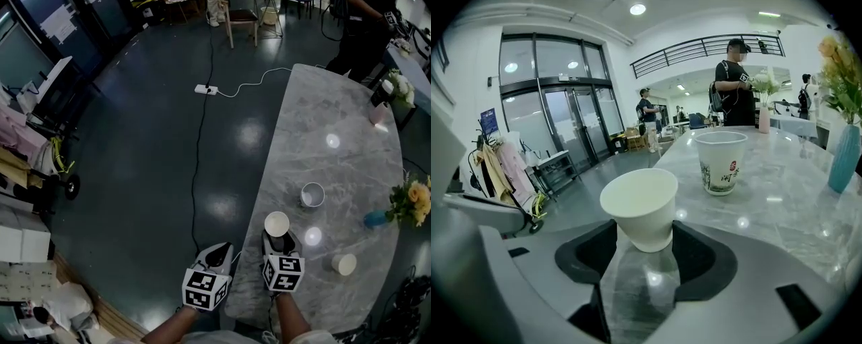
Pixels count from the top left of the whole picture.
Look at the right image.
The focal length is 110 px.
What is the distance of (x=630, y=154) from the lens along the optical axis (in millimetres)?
3261

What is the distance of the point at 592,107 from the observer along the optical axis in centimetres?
281.5

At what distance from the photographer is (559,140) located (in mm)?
2173

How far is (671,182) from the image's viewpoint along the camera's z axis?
88 mm

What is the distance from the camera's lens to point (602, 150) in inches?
130.12

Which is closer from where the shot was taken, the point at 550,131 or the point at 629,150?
the point at 550,131

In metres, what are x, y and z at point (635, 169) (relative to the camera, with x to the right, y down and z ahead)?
(-0.218, -0.050, 2.182)

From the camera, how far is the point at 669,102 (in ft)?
15.66

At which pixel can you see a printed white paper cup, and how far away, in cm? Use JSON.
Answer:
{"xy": [721, 161], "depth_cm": 12.2}

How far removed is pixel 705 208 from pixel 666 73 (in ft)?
16.04

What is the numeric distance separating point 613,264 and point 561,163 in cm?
295.5

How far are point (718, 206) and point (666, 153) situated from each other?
0.28 metres

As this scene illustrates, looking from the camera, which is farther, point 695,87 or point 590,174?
point 695,87

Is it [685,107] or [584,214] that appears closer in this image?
[584,214]

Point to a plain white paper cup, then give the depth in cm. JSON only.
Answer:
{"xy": [638, 206], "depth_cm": 7.5}

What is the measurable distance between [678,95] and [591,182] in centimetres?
517.8

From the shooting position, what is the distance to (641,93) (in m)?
2.25

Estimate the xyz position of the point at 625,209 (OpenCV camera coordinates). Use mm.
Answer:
(-15, 27, 74)

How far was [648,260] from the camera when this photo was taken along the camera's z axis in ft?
0.33

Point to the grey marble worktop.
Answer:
(784, 199)
